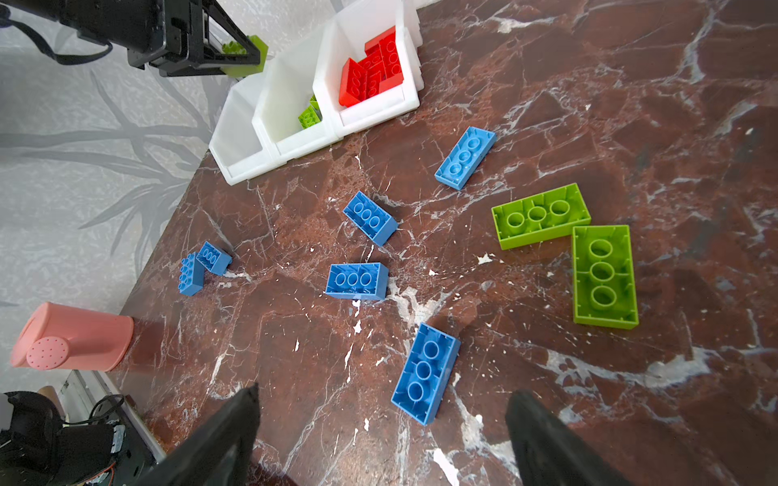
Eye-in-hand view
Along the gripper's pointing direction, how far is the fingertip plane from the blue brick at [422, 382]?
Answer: 8.7 cm from the fingertips.
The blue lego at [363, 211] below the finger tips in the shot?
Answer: No.
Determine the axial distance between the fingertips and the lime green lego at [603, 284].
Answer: 9.1 cm in the pointing direction.
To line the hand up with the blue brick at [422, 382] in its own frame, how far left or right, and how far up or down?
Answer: Move the gripper 3.7 cm right and 10.2 cm down.
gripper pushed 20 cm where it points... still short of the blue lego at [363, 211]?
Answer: Yes
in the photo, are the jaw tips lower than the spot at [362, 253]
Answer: Yes.
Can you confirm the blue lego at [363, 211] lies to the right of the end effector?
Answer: No
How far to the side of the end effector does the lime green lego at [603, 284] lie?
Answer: 15.4 cm right, more or less.
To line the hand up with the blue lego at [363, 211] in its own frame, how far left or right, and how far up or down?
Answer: To center the blue lego at [363, 211] on the tool axis, the gripper moves 1.4 cm left and 2.4 cm down.
